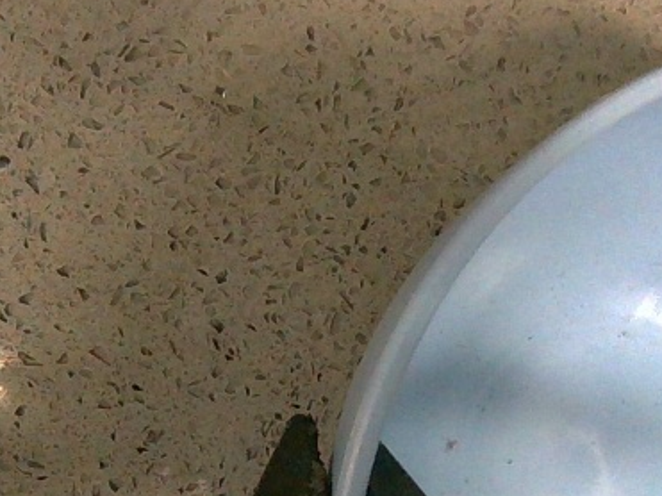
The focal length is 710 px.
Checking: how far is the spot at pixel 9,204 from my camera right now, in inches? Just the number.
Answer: 4.8
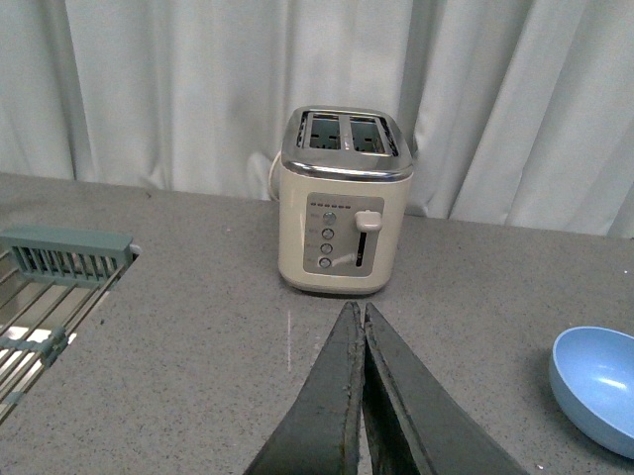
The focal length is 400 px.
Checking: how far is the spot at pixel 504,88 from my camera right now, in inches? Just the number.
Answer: 22.6
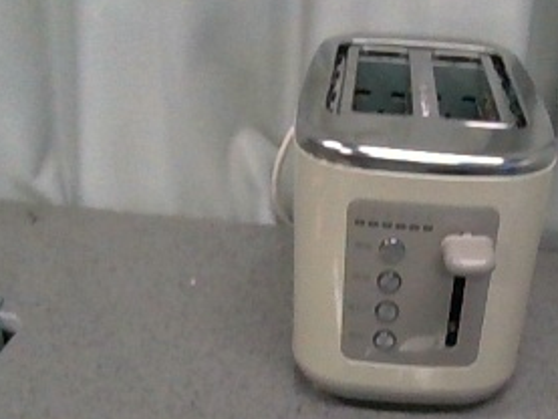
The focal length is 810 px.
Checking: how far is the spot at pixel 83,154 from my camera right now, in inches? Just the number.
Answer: 30.5
